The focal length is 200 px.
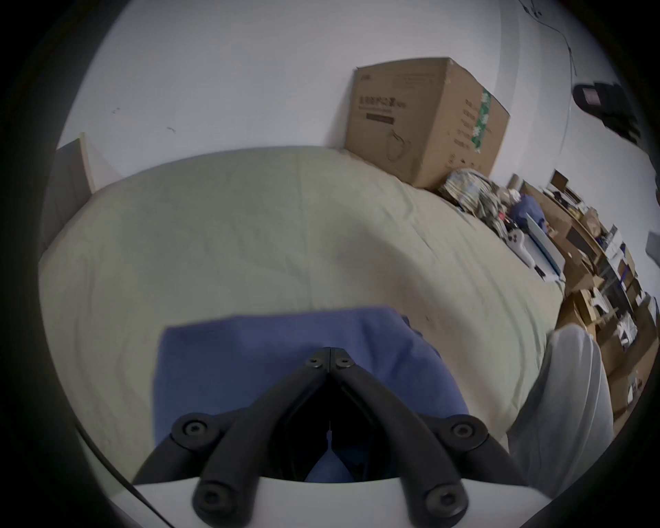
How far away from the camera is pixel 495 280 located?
11.47 inches

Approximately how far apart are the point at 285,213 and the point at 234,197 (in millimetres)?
141

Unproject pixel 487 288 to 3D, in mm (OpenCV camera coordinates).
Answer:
(280, 43, 272)

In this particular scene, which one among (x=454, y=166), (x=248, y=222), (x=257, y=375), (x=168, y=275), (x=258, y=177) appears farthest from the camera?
(x=454, y=166)

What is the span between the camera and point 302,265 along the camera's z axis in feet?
0.827

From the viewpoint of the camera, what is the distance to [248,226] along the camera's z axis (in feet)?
0.992

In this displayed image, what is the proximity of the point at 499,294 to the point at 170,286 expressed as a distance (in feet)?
1.701

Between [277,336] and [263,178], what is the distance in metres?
0.450

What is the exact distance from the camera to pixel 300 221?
329 mm

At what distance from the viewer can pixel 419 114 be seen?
0.478 meters

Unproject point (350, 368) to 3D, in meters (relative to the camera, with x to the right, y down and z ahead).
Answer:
(0.009, 0.048, 0.082)

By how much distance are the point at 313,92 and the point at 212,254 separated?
0.977 meters

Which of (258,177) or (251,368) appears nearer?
(251,368)

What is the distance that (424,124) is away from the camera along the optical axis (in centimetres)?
47.8

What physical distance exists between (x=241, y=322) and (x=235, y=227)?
19.1cm

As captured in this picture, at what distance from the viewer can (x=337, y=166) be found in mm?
632

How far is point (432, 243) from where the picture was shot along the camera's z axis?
0.342 metres

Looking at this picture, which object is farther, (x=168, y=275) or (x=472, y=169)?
(x=472, y=169)

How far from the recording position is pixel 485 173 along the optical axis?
0.661 metres

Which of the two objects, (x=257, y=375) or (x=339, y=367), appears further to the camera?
(x=257, y=375)

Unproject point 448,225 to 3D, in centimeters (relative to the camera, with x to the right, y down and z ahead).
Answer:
(29.1, -9.7, 41.7)

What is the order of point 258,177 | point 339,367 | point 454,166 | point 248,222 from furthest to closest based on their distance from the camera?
point 454,166 > point 258,177 > point 248,222 > point 339,367

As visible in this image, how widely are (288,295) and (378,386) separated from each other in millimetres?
163
